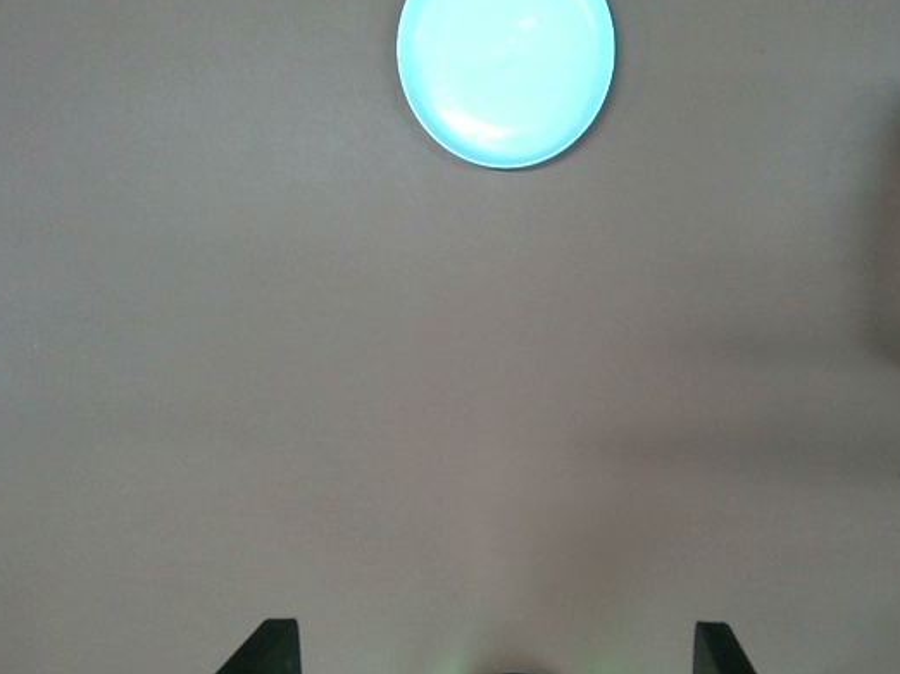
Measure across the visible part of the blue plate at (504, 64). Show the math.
Physical size: about 18.0 cm
Edge pixels: (400, 77), (611, 77)
Size in the image = 611 - 400 = 211 px
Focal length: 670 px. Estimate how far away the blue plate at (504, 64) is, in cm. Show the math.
Depth = focal length * physical size / size in the image = 670 * 18.0 / 211 = 57.2 cm
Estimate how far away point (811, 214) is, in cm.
60.6
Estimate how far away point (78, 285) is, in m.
0.648
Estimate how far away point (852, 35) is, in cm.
56.5
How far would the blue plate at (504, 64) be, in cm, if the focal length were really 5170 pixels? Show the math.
Depth = focal length * physical size / size in the image = 5170 * 18.0 / 211 = 441.0 cm
